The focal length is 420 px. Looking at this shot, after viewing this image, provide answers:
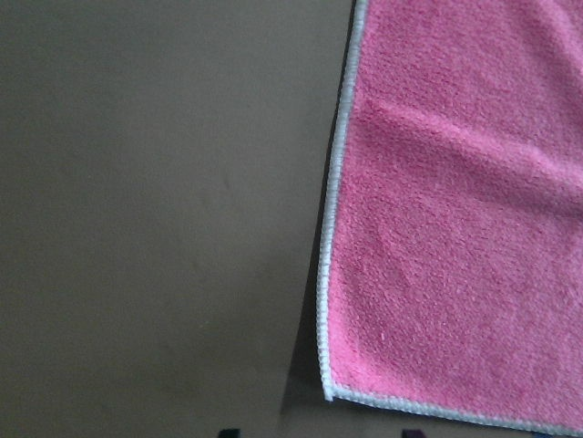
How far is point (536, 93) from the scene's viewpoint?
0.708 ft

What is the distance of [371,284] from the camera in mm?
196

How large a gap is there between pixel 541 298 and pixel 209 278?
0.524 ft

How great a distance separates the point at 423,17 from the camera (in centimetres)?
21.3

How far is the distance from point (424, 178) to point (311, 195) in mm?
56

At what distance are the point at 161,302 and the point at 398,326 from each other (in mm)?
108

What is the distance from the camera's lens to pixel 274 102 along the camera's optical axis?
20.0cm

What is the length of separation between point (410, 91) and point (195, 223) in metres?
0.122

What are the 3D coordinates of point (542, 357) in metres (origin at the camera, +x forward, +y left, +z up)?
(0.203, -0.121, -0.065)

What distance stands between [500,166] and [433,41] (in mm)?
71

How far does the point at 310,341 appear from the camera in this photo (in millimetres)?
193

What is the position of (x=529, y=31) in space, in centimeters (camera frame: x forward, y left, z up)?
(21.9, -12.3, 9.9)

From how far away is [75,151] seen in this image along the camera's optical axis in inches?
7.38

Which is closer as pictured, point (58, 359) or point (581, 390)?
point (58, 359)

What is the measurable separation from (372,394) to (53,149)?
0.579ft

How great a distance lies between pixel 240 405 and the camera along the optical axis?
0.612 ft

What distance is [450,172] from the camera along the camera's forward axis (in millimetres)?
206

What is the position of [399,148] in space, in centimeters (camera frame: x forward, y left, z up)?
(20.4, -5.2, 3.5)

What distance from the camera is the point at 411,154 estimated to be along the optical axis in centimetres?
20.4

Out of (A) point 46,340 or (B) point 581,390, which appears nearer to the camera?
(A) point 46,340
